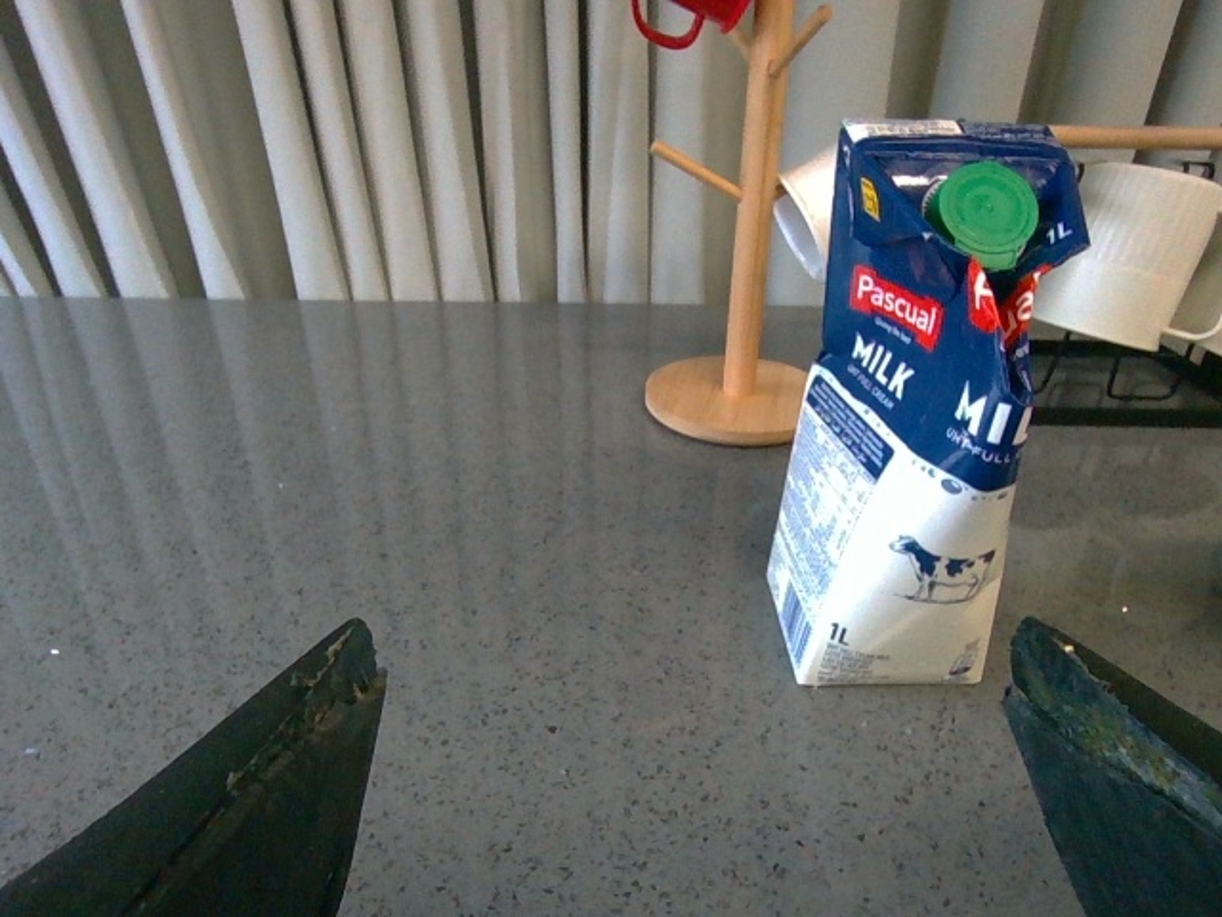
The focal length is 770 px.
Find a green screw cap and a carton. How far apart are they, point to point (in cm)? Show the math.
Green screw cap: pixel (982, 209), depth ≈ 22.3 cm
Carton: pixel (888, 545), depth ≈ 25.5 cm
Offset in the image plane ≈ 10.3 cm
Depth offset = 25.5 - 22.3 = 3.2 cm
Total distance = sqrt(offset in the image plane^2 + depth offset^2) = sqrt(10.3^2 + 3.2^2) = 10.8 cm
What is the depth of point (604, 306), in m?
0.725
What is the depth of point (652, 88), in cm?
63.1
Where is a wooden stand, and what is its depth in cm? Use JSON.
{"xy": [736, 400], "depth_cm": 50.7}
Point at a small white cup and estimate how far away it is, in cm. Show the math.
Position in the image: (1152, 218)
Opposite edges: (1120, 343), (1164, 168)
Span in pixels = sqrt((1164 - 1120)^2 + (343 - 168)^2) = 180 px
Real span ≈ 9.7 cm
Depth = focal length * real span / span in pixels = 770 * 9.7 / 180 = 41.5 cm
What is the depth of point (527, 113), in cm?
64.1
